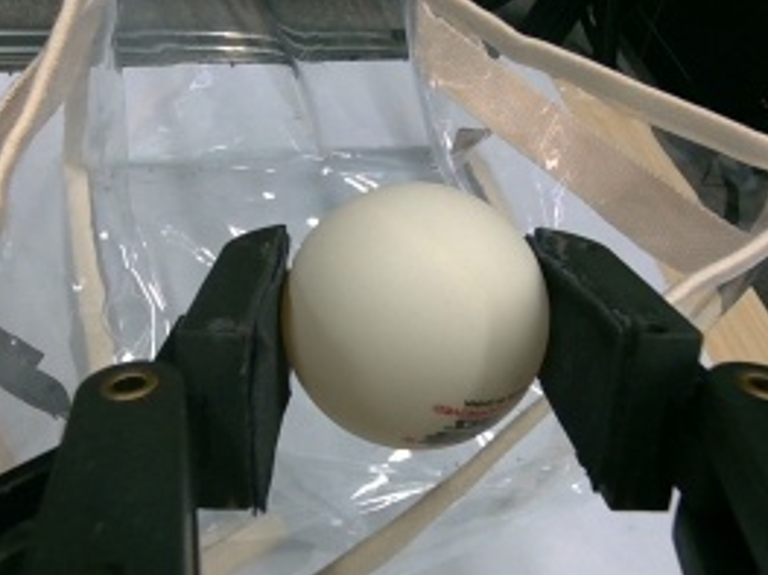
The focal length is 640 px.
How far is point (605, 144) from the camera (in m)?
0.241
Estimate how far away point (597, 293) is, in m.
0.080
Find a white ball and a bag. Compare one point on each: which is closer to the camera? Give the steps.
White ball: pixel (416, 293), depth ≈ 8.3 cm
Bag: pixel (211, 109), depth ≈ 37.7 cm
Comparison: 8.3 < 37.7
Closer: white ball
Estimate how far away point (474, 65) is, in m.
0.264
